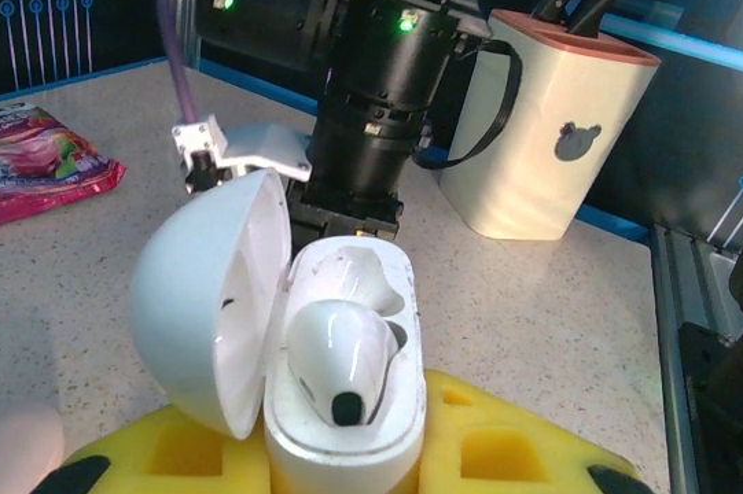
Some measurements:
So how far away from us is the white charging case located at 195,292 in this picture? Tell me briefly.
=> Close to 62 mm.
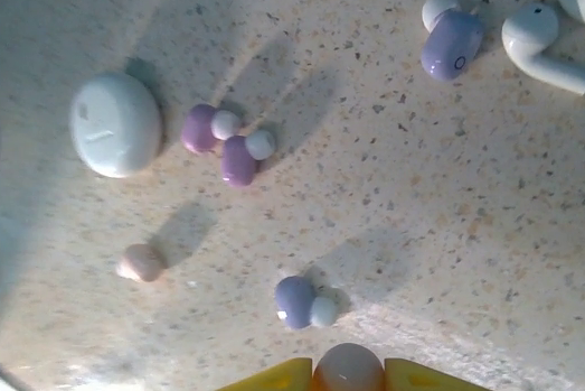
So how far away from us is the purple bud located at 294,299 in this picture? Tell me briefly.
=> Close to 175 mm.
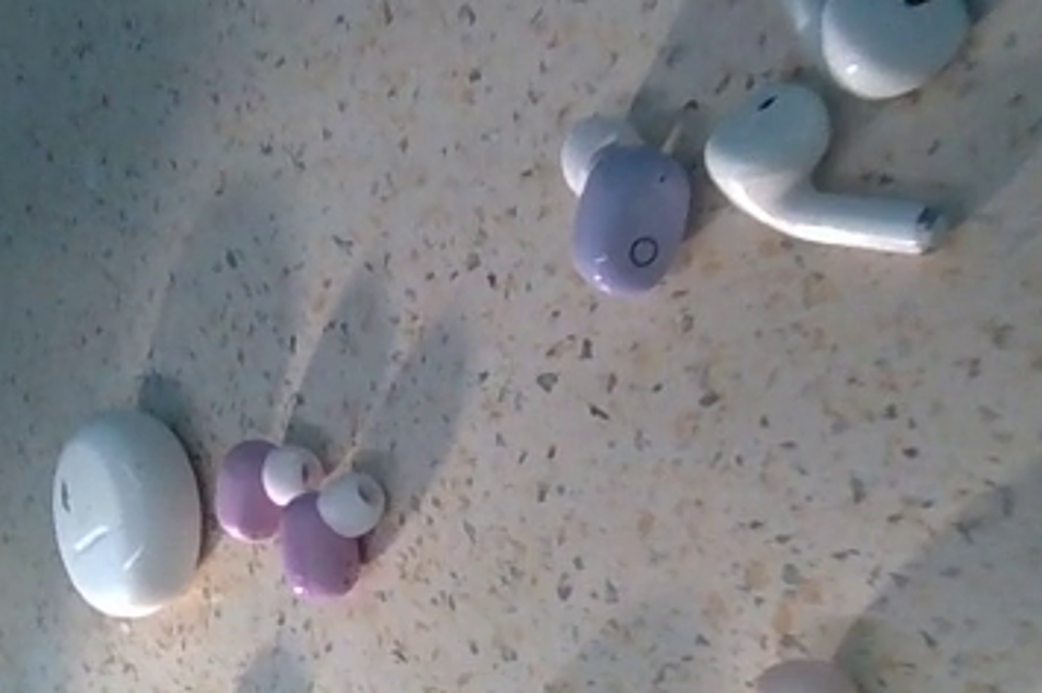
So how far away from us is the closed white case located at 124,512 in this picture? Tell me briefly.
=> Close to 258 mm.
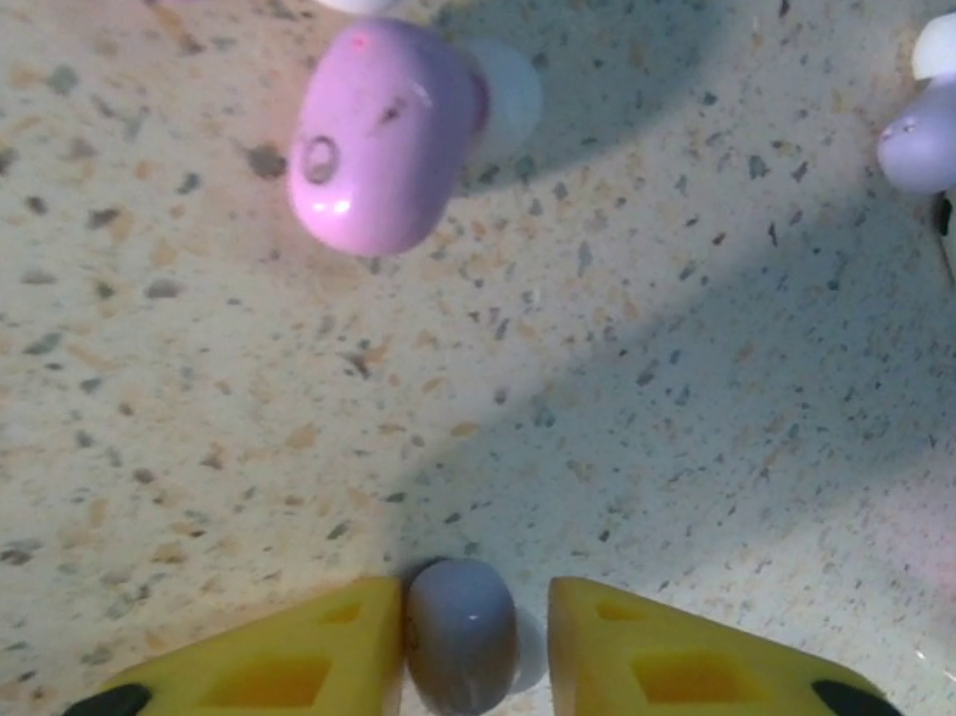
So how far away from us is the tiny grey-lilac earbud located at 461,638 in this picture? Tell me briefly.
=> Close to 83 mm.
